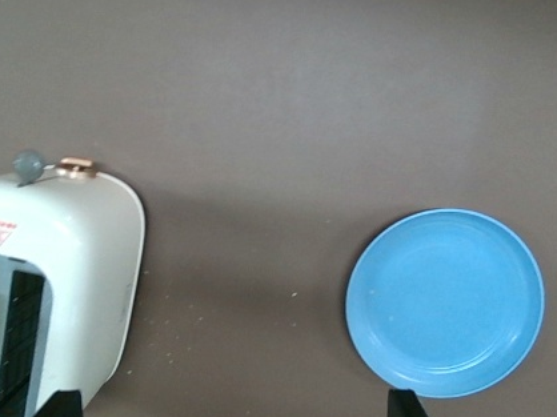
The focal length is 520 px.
The depth at the point at [61, 340] is 382 mm.
The depth at the point at [524, 391] is 558 mm.
The depth at the point at [303, 308] is 547 mm.
